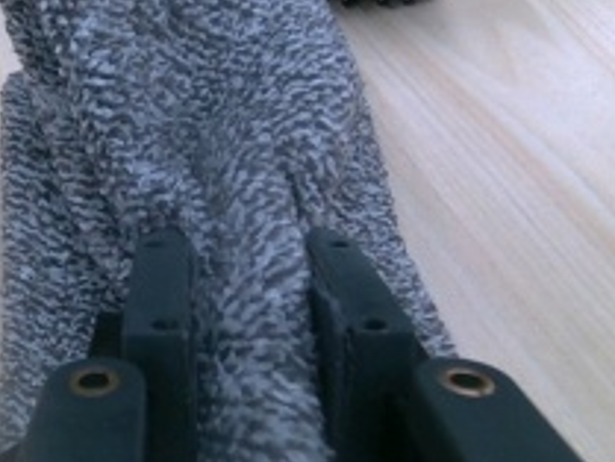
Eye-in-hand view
Guess how far the grey cloth near (180, 128) is from the lens. (Unit: centimeters) No need to be exact. Digits only. 12
Less than 5 cm between the lens and point (113, 107)? Write 1 for yes and 0 for no. 0
Checking: how far is point (554, 128) from my camera right now? (Unit: centimeters) No need to be exact. Digits only. 18
Estimate the camera's range to point (254, 30). (Unit: centimeters) No need to be exact. Digits only. 13
does point (587, 151) sit closer to the lens than point (207, 57) does
Write 1 for yes and 0 for no. 0
Point (510, 307) closer than 7 cm to the lens? Write 1 for yes and 0 for no. 0
Need depth of point (77, 4) from the camera. (Unit: centimeters) No need to be exact. Digits only. 11
